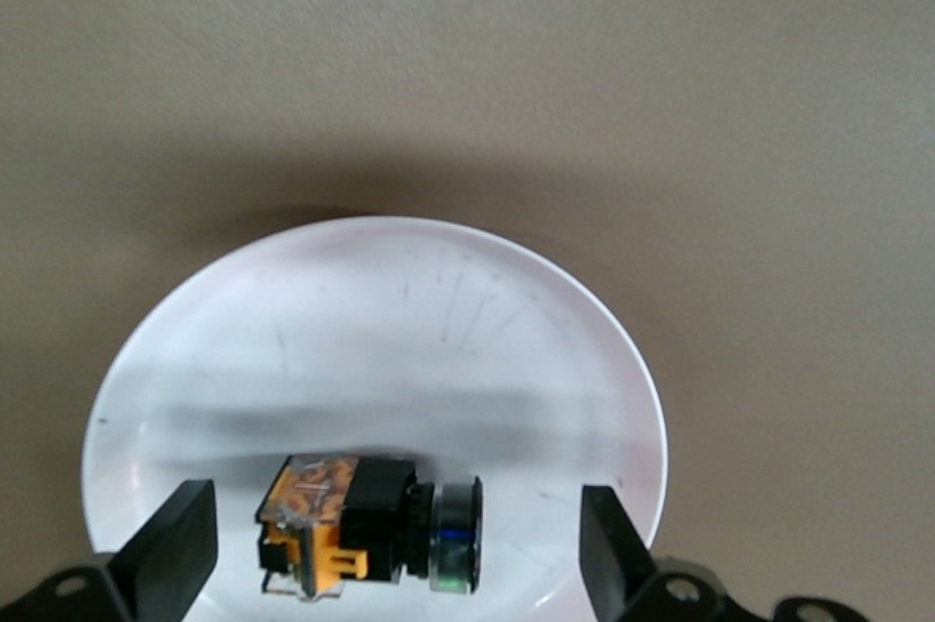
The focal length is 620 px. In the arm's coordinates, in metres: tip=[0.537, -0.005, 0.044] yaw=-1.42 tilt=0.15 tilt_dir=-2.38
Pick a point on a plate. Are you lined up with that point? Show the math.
Plate: at (432, 342)
Going straight down, the gripper lands at: (399, 416)
Offset right in the picture ≈ 0.012 m
Offset up in the picture ≈ 0.026 m
Picture right, in the arm's axes = (cos(yaw), sin(yaw)) = (cos(-1.42), sin(-1.42)) = (0.150, -0.989)
Picture up, in the arm's axes = (-sin(yaw), cos(yaw)) = (0.989, 0.150)
Move = offset right × picture right + offset up × picture up = 0.012 × (0.150, -0.989) + 0.026 × (0.989, 0.150) = (0.028, -0.008) m
Target = tip + move = (0.537, -0.005) + (0.028, -0.008) = (0.565, -0.013) m
Length of the move = √(0.028² + (-0.008)²) = 0.029 m
Lined up (within 0.02 m)? 0.029 ≥ 0.02, so no
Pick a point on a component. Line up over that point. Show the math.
Component: at (342, 518)
Going straight down, the gripper lands at: (399, 416)
Offset right in the picture ≈ -0.018 m
Offset up in the picture ≈ -0.017 m
Picture right, in the arm's axes = (cos(yaw), sin(yaw)) = (cos(-1.42), sin(-1.42)) = (0.150, -0.989)
Picture up, in the arm's axes = (-sin(yaw), cos(yaw)) = (0.989, 0.150)
Move = offset right × picture right + offset up × picture up = -0.018 × (0.150, -0.989) + (-0.017) × (0.989, 0.150) = (-0.020, 0.015) m
Target = tip + move = (0.537, -0.005) + (-0.020, 0.015) = (0.517, 0.010) m
Length of the move = √((-0.020)² + 0.015²) = 0.025 m
Lined up to begin with (within 0.02 m)? 0.025 ≥ 0.02, so no
